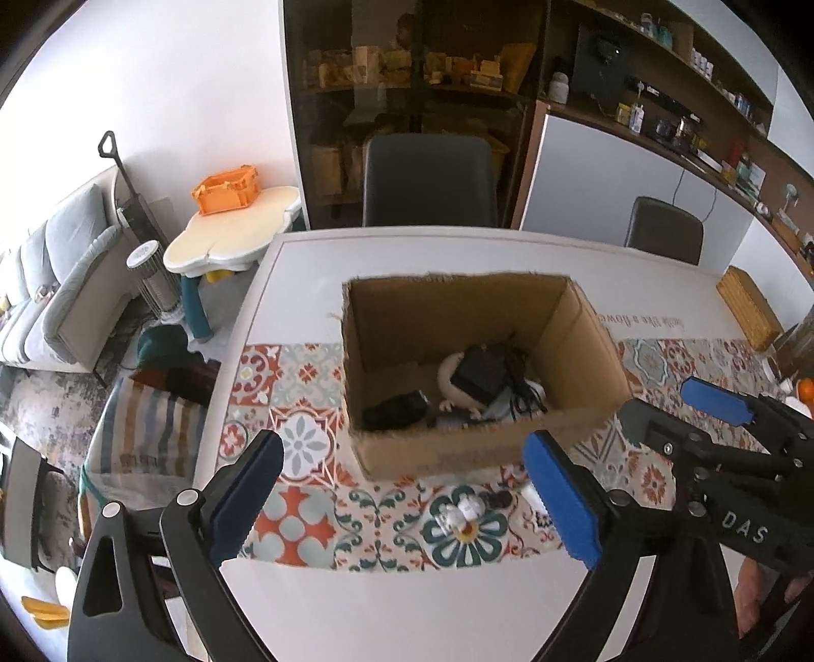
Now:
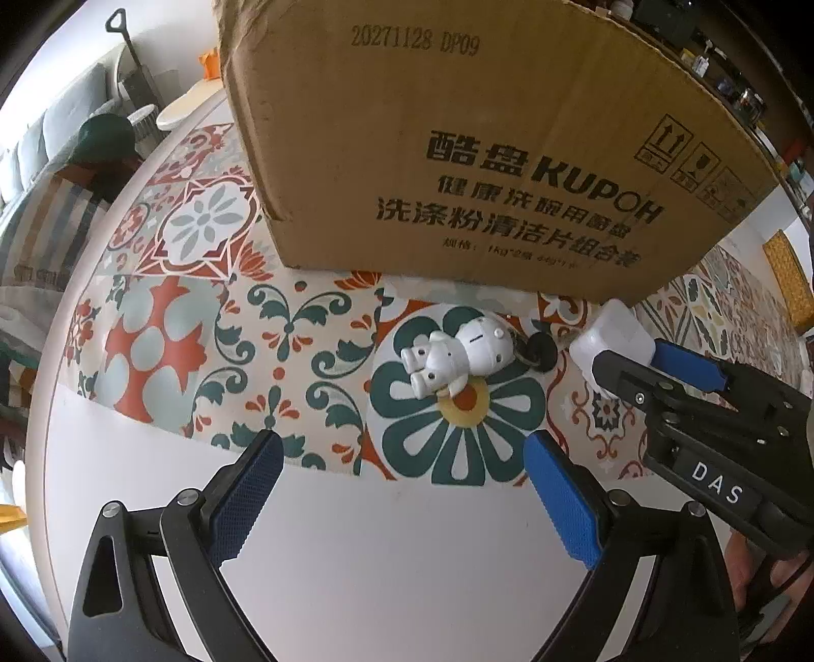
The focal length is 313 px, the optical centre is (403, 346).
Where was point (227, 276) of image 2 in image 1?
[332, 486]
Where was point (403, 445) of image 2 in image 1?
[441, 555]
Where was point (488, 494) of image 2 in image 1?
[484, 569]
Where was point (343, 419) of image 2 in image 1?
[412, 548]
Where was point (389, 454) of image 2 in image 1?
[436, 559]
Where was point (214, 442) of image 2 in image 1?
[351, 569]
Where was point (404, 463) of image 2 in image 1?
[443, 562]
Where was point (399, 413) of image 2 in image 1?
[437, 542]
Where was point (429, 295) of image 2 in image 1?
[442, 482]
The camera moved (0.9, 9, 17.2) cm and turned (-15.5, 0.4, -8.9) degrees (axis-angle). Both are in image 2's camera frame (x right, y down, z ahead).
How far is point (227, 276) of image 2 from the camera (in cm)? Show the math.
Match in image 1: (332, 486)
Lens distortion: too large to triangulate
Estimated depth ~ 15.9 cm
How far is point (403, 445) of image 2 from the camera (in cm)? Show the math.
Match in image 1: (441, 555)
Lens distortion: too large to triangulate
Estimated depth ~ 13.7 cm
